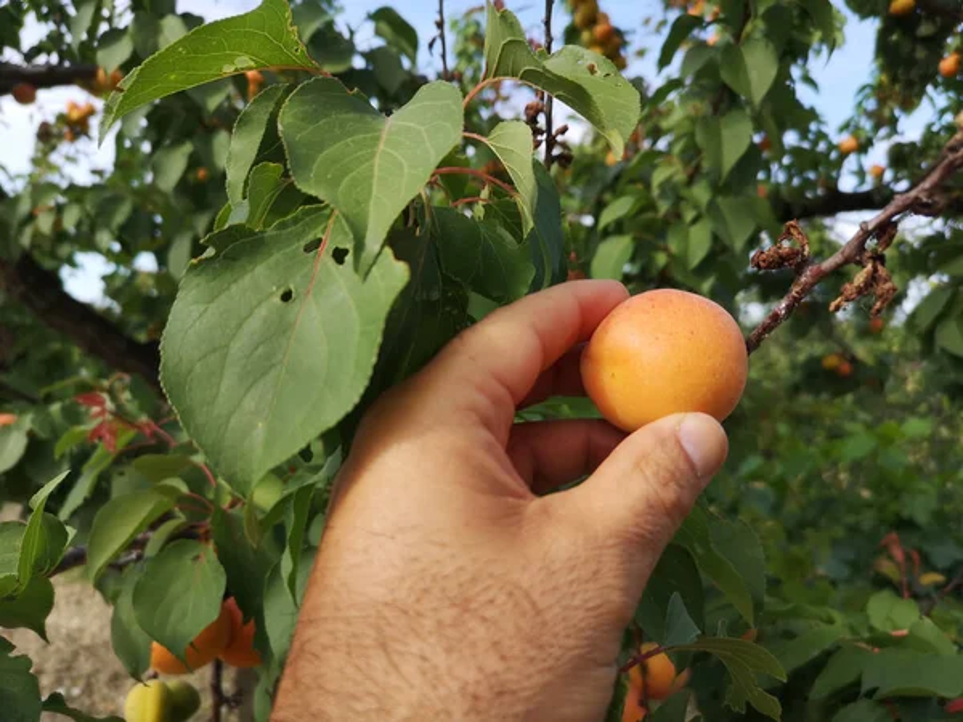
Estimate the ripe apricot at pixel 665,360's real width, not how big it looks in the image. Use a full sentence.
A grasp on the ripe apricot at pixel 665,360 requires a jaw opening of about 0.05m.
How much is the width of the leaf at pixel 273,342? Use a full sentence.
The span of the leaf at pixel 273,342 from edge to edge is 0.07m.
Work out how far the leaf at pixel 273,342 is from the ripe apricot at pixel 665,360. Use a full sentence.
distance from the leaf at pixel 273,342 to the ripe apricot at pixel 665,360 is roughly 0.11m
